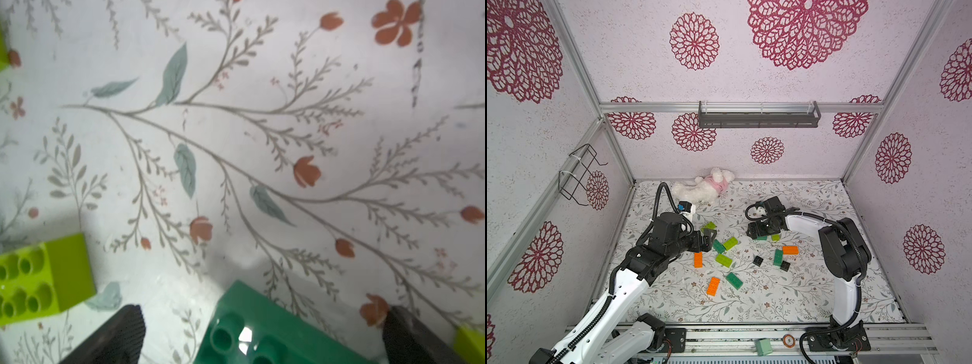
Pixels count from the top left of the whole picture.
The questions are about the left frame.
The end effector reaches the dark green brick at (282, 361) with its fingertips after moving 1 cm right, 0 cm down and 1 cm back.
